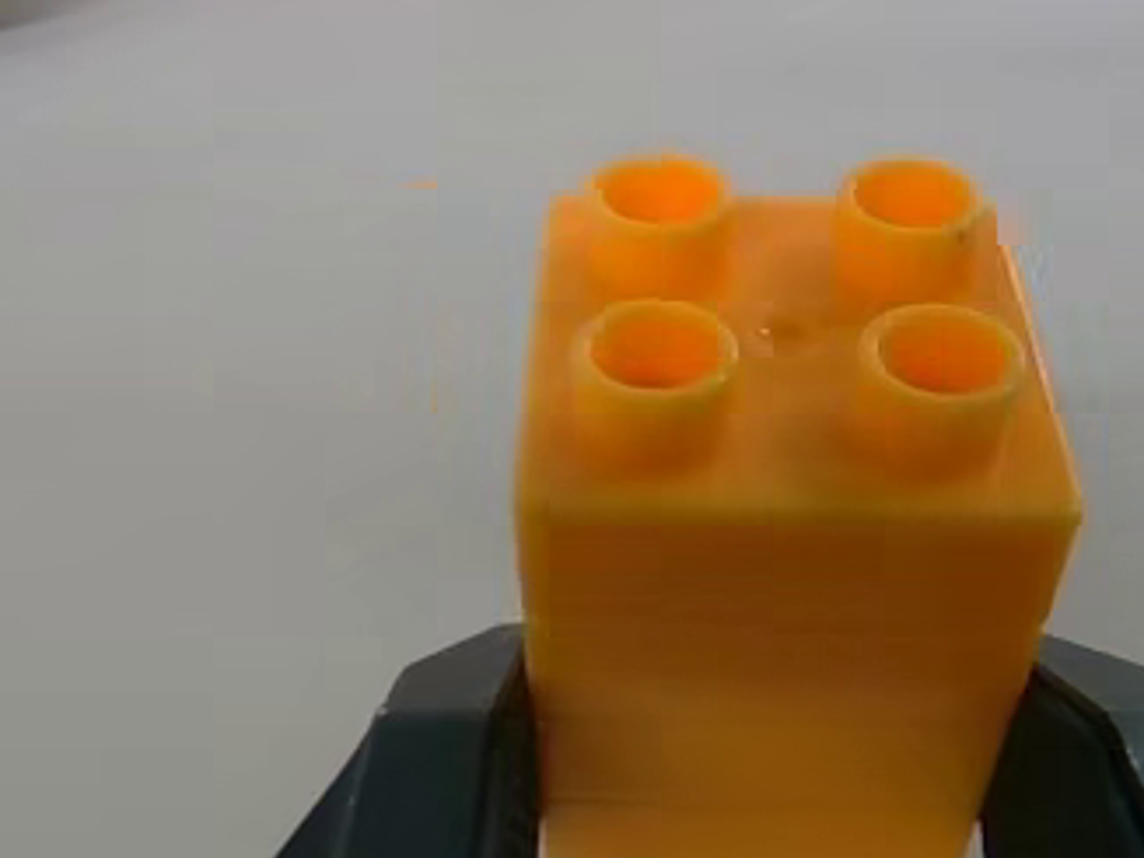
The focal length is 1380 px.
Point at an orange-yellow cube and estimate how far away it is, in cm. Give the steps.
Position in the image: (795, 502)
Edge pixels: (518, 511), (1078, 519)
Size in the image = sqrt((1078 - 518)**2 + (519 - 511)**2) = 560 px
Physical size ~ 3.2 cm
Distance from the camera = focal length * physical size / size in the image = 1380 * 3.2 / 560 = 7.9 cm
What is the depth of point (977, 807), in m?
0.096
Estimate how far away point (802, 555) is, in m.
0.081
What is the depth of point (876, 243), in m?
0.089
